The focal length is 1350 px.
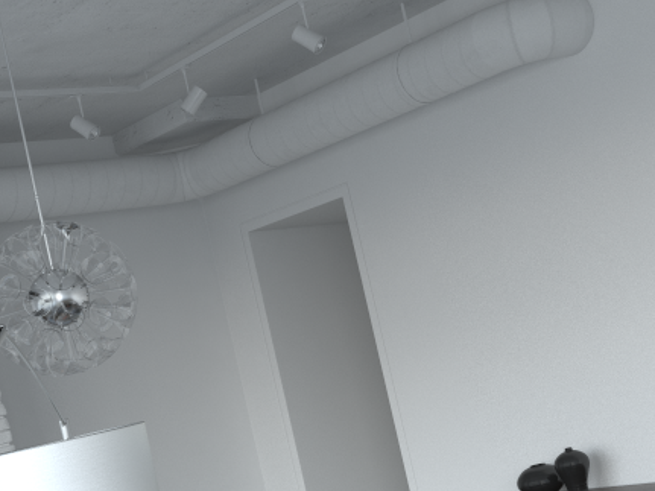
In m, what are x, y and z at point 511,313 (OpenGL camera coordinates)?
(0.95, -0.36, -7.00)

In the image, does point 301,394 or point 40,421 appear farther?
point 301,394

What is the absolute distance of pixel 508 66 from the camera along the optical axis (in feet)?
21.1

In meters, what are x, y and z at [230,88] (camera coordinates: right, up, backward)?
(-0.58, 0.92, -8.01)

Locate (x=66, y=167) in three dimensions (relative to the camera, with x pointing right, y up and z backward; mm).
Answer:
(-1507, 445, -7777)

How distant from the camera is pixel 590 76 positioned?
6468mm

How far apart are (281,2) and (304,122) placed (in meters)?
1.07

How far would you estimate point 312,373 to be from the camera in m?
8.68

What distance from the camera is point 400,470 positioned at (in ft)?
29.5

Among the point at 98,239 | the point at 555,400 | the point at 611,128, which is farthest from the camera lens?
the point at 555,400

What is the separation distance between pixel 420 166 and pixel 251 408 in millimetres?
2268

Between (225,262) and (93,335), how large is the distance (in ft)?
12.5

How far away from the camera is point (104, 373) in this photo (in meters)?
8.16

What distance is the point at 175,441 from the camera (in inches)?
330

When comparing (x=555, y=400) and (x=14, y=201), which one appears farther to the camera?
(x=14, y=201)

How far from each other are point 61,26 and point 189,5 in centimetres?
58

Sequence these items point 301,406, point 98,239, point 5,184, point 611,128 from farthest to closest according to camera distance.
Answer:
point 301,406 → point 5,184 → point 611,128 → point 98,239

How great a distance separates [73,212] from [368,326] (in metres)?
2.27

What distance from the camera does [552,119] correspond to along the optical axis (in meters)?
6.67

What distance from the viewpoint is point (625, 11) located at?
628 cm

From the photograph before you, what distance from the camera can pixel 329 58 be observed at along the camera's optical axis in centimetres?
782

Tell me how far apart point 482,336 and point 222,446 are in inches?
87.4

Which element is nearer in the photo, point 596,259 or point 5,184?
point 596,259
